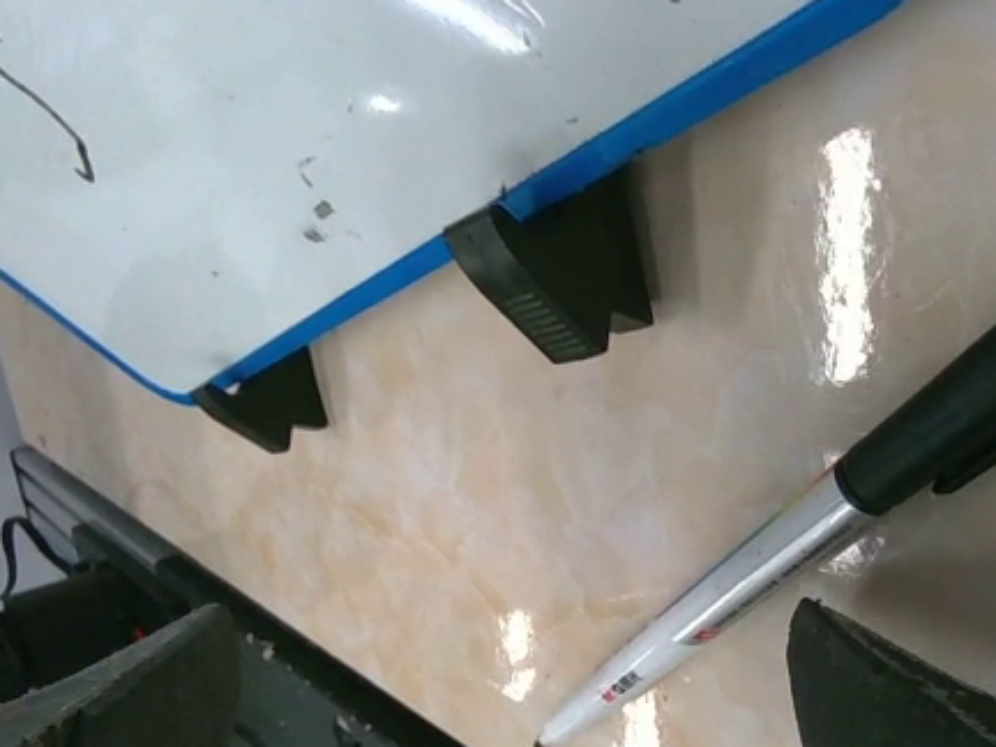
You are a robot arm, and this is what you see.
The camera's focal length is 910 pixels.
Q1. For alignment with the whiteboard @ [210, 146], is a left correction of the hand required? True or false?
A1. True.

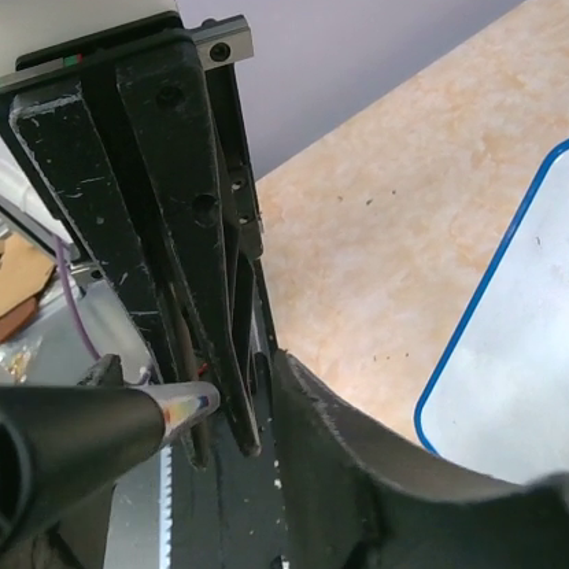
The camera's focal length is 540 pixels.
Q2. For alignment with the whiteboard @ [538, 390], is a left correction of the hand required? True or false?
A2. False.

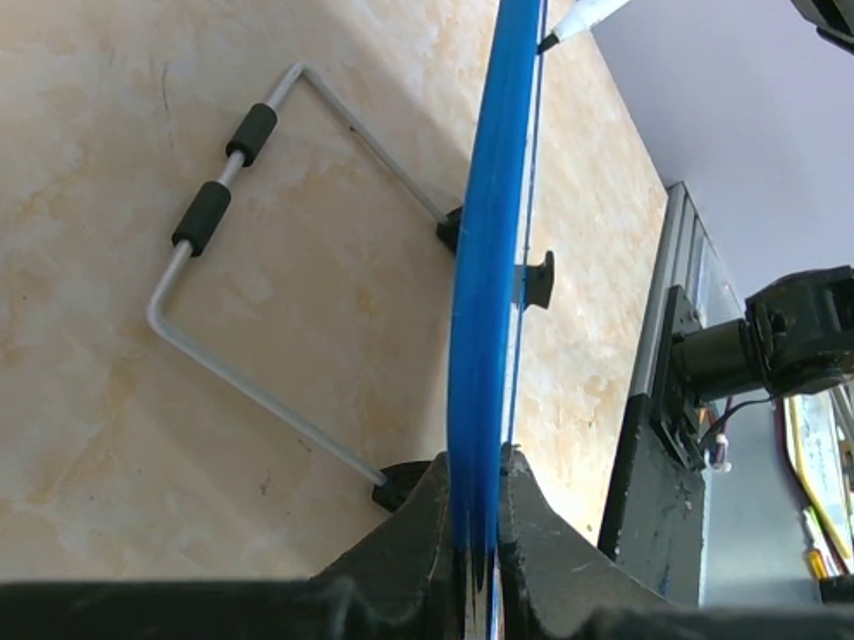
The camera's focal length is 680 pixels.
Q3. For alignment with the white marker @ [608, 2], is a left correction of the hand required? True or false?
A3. False.

